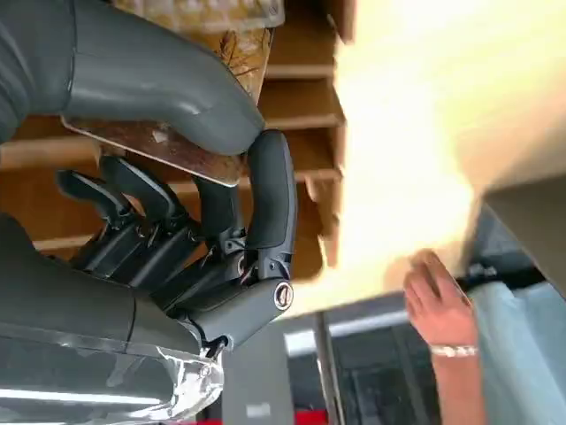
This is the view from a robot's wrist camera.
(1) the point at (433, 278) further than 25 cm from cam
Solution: yes
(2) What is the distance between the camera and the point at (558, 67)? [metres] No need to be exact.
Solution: 0.28 m
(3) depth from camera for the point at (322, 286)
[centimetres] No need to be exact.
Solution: 60 cm
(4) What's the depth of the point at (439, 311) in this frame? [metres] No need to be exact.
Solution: 0.51 m
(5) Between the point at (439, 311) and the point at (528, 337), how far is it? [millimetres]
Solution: 143 mm
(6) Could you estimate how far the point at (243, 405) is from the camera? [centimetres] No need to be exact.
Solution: 109 cm
